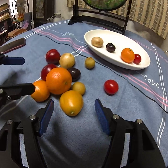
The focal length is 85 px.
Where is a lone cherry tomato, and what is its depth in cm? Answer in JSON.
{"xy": [111, 87], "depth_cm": 14.8}
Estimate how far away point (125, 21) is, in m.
0.321
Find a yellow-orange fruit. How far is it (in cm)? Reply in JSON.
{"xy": [71, 102], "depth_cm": 11.5}
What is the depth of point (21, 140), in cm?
9.3
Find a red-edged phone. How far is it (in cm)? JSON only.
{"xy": [12, 45], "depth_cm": 28.5}
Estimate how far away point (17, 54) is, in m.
0.253
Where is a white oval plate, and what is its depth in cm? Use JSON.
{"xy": [117, 35], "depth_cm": 31.4}
